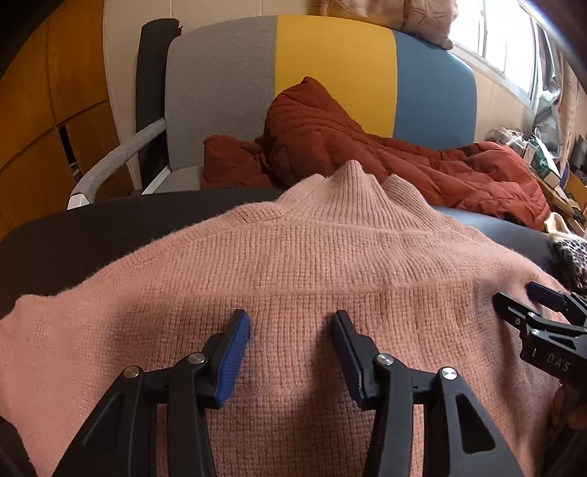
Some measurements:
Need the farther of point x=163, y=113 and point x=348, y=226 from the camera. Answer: point x=163, y=113
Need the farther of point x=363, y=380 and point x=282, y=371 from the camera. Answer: point x=282, y=371
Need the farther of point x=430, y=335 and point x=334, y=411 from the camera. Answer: point x=430, y=335
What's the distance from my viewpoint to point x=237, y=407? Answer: 8.7 cm
